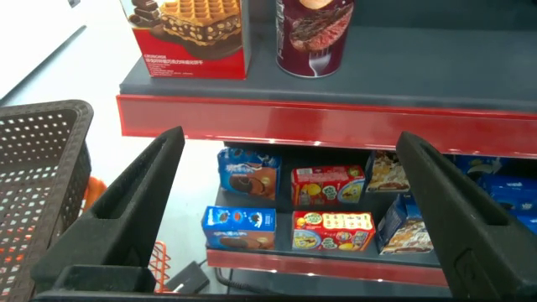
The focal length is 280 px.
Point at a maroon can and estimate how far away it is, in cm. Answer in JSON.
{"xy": [312, 20], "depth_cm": 21.8}
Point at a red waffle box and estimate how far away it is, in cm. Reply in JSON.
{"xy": [190, 32], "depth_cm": 22.4}
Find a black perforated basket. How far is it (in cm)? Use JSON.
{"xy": [45, 167], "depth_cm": 35.2}
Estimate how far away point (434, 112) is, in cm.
23.3
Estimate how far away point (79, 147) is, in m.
0.278
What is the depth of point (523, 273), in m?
0.065
